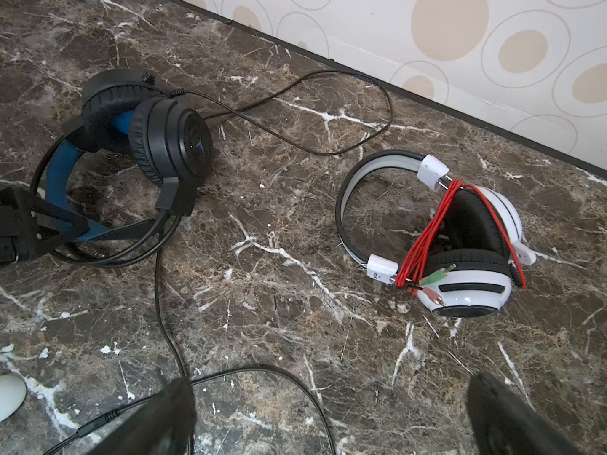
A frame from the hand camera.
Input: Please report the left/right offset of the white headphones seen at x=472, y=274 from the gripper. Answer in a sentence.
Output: To be in line with the white headphones seen at x=472, y=274, the fingertips should slide 5.5in right.
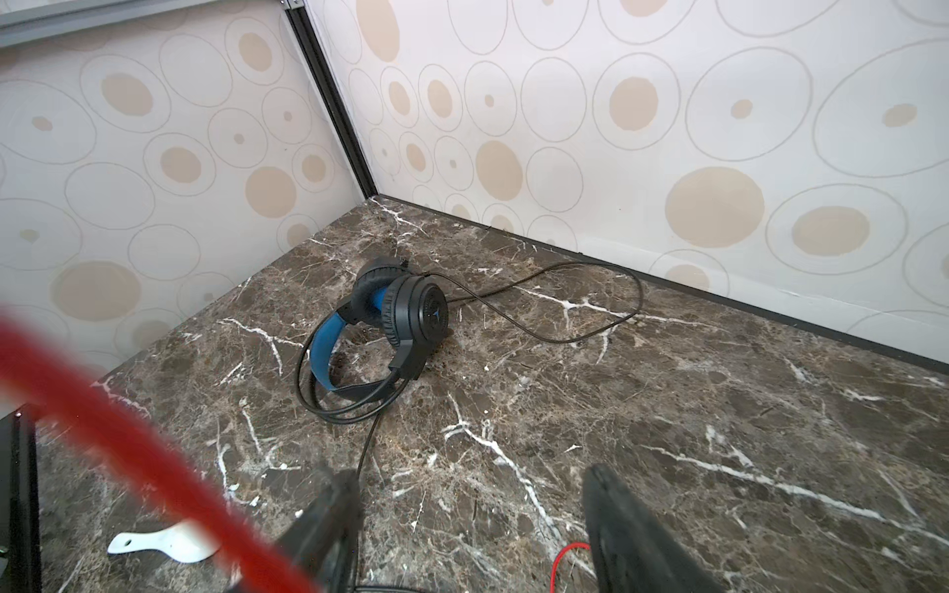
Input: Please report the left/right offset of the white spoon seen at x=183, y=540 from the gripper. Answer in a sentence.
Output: To be in line with the white spoon seen at x=183, y=540, the fingertips should slide 11.6in left.
